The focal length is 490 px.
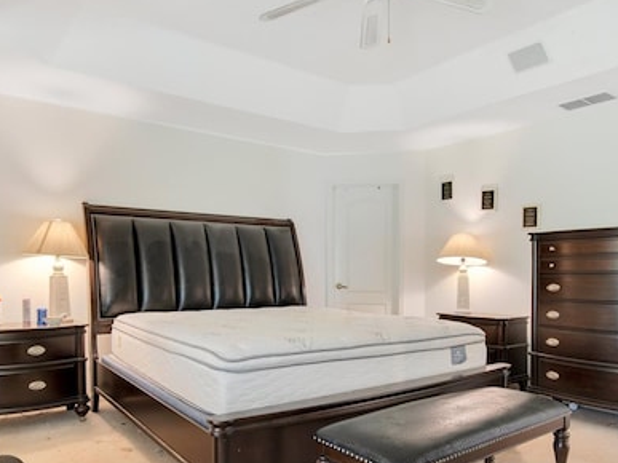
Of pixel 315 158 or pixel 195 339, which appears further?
pixel 315 158

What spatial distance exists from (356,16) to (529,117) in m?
2.06

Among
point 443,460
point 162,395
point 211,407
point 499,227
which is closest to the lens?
point 443,460

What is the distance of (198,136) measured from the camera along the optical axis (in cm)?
502

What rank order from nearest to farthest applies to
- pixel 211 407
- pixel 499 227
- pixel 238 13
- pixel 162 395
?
1. pixel 211 407
2. pixel 162 395
3. pixel 238 13
4. pixel 499 227

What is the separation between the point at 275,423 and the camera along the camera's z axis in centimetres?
222

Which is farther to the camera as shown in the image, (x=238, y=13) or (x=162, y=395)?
(x=238, y=13)

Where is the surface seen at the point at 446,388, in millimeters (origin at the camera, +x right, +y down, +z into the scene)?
(807, 932, 2873)

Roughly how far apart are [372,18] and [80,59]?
2084 mm

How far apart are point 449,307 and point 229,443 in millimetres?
3834

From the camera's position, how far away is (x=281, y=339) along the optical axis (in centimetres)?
245

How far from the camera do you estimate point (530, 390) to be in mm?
4159

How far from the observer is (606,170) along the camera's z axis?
171 inches

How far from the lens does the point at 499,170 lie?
16.8 feet

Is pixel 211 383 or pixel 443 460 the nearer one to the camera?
pixel 443 460

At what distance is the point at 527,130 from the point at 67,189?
4295mm

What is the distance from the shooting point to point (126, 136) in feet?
15.0

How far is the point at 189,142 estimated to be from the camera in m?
4.95

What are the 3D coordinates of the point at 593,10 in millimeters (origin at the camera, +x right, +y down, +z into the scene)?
(1880, -1455, 3463)

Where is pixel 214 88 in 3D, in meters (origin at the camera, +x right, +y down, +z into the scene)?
(-0.80, -1.19, 4.20)

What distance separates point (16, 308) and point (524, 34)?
14.8 ft

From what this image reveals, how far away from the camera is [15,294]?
12.9ft

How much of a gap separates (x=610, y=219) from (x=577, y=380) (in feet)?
4.63
